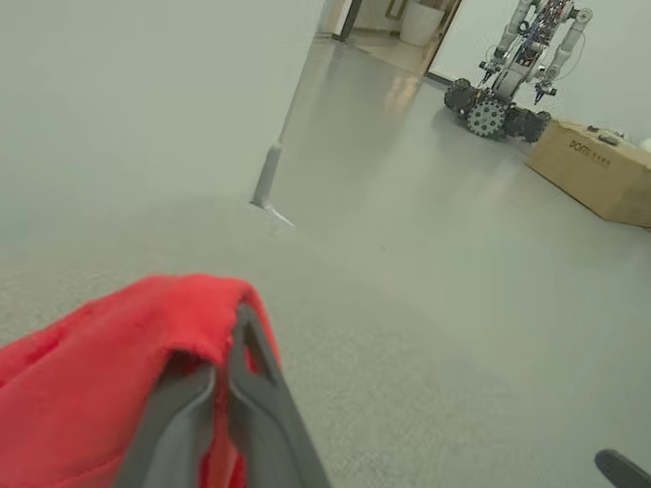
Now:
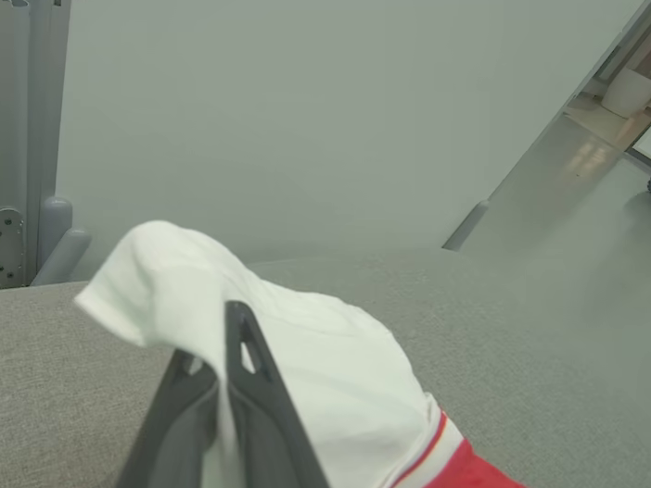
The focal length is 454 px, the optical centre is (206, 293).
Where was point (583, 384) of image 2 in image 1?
[307, 292]
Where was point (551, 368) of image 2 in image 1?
[275, 284]
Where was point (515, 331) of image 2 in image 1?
[243, 260]
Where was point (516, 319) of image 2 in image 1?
[247, 249]
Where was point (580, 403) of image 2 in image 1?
[300, 309]
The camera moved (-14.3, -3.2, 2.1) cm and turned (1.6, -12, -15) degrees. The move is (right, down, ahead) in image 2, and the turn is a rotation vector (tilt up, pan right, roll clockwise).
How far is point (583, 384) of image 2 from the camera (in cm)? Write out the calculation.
Same point in image 1: (307, 292)
Lens distortion: too large to triangulate
Estimated depth: about 37.1 cm
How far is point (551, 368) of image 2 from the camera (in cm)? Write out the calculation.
Same point in image 1: (275, 284)
Lens distortion: too large to triangulate
Estimated depth: about 37.3 cm
